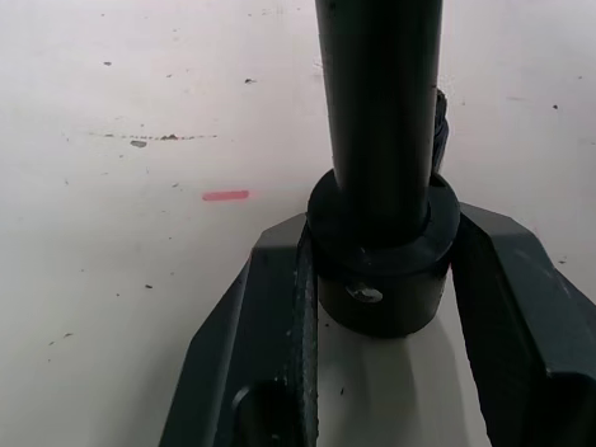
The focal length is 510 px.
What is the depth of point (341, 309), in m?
0.09
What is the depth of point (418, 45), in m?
0.06
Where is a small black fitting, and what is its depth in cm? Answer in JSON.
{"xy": [379, 291], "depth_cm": 8.2}
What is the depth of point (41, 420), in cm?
8.8
